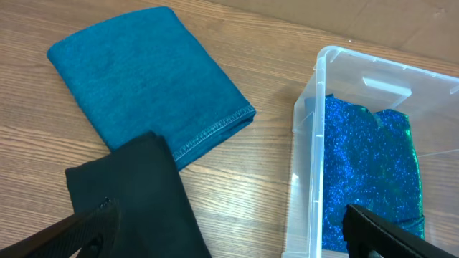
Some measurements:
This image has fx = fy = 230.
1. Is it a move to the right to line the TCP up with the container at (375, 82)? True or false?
True.
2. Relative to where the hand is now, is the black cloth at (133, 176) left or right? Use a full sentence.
In this image, the black cloth sits on the gripper's left.
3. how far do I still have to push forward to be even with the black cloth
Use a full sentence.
The approach-axis offset between the TCP and the black cloth is 0.164 meters.
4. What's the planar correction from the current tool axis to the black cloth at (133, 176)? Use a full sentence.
The alignment correction needed for the black cloth at (133, 176) in the gripper's frame is 0.122 meters to the left and 0.109 meters down.
